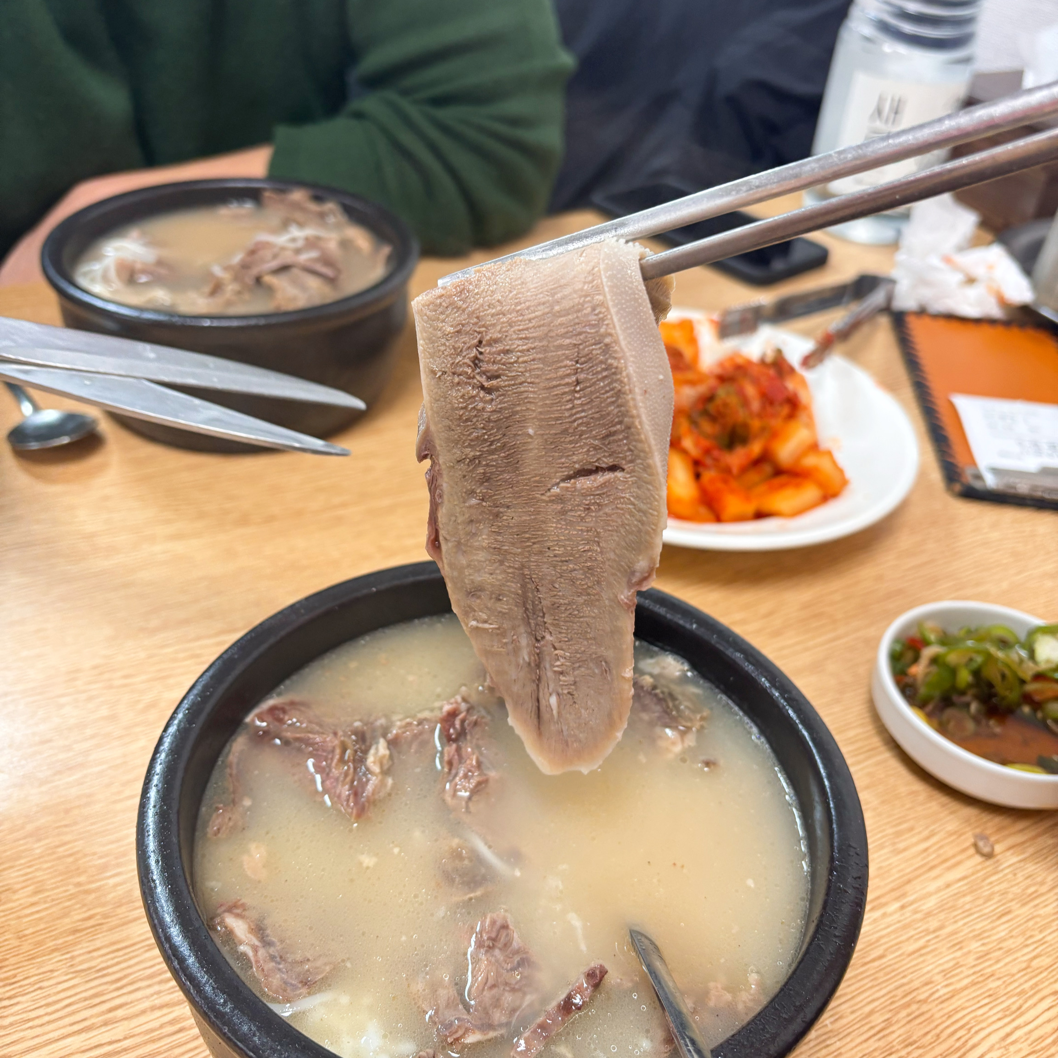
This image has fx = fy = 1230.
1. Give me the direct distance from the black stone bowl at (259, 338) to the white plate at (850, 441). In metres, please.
0.246 meters
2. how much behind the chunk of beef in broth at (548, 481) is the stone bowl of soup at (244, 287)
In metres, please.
0.202 meters
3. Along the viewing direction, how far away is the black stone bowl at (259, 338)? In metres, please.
0.472 meters
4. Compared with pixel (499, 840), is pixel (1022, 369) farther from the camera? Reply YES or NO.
YES
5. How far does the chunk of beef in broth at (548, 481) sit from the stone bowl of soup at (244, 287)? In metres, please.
0.254 meters
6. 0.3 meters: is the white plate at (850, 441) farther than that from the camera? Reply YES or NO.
YES
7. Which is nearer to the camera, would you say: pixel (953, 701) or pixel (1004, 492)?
Pixel (953, 701)
